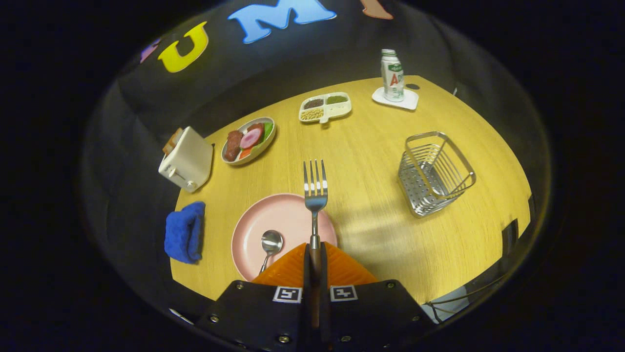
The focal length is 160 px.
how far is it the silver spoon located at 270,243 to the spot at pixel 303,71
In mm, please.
606mm
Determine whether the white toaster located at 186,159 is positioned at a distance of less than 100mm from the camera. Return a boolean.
false
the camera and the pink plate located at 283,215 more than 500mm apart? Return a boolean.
false
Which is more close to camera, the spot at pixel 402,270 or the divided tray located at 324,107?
the spot at pixel 402,270
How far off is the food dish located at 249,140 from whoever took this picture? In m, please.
0.399m
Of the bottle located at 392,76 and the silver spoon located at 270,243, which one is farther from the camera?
the bottle
